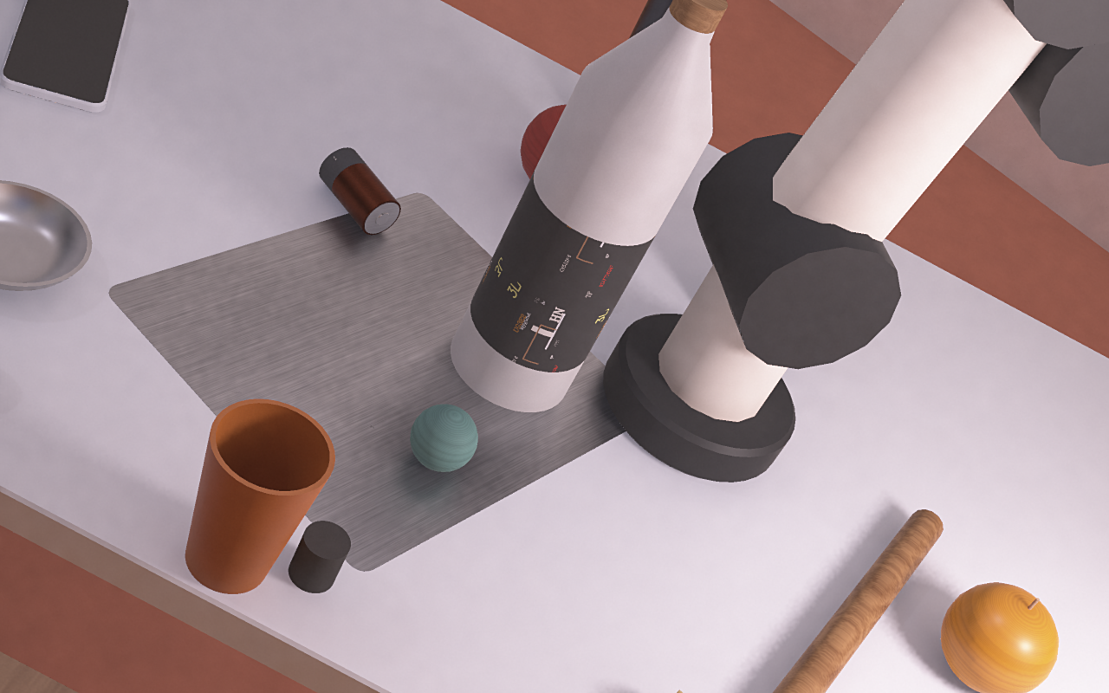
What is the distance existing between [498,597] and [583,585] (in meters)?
0.062

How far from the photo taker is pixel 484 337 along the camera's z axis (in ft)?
3.339

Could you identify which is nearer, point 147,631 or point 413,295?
point 413,295

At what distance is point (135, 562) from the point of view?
834 millimetres

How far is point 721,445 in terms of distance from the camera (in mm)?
1045

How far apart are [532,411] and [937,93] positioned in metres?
0.342

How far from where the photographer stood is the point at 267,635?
836 millimetres

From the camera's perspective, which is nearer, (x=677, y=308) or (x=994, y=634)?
(x=994, y=634)

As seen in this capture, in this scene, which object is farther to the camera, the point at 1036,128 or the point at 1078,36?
the point at 1036,128

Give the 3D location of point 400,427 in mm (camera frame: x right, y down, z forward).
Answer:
(-99, 52, 987)

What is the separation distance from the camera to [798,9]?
10.938 feet

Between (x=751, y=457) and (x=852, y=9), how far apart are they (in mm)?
2398

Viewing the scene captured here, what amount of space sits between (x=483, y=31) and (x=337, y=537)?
0.672m

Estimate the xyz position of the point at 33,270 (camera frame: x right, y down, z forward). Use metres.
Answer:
(-0.325, -0.047, 0.954)

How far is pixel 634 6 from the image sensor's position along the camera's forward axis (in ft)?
10.116

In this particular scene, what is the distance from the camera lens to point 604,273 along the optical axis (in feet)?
3.168

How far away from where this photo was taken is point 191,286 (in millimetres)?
1005
